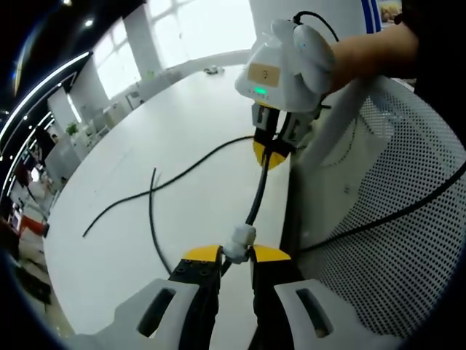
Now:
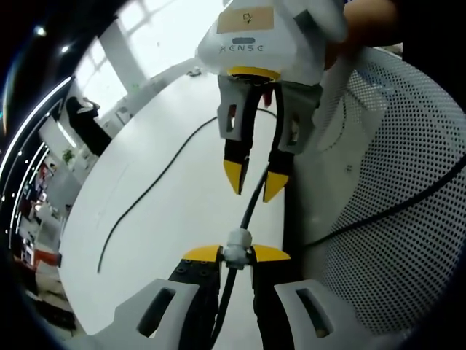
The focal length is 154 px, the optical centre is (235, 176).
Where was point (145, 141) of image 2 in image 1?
[153, 129]
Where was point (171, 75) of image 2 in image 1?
[188, 69]
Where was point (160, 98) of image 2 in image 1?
[173, 90]
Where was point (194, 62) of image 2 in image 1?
[213, 60]
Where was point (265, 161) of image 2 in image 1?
hidden
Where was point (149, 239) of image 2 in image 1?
[142, 226]
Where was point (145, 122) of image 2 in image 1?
[155, 110]
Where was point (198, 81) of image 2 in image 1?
[214, 79]
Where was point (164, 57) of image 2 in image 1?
[184, 50]
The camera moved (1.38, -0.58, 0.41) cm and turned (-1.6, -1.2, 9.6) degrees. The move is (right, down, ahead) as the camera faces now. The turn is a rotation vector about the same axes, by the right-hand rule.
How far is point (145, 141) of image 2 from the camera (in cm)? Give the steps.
In image 1: (153, 129)
Lens distortion: too large to triangulate
Depth ≈ 56.4 cm
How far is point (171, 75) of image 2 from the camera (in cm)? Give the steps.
In image 1: (188, 69)
Lens distortion: too large to triangulate
Depth ≈ 192.6 cm
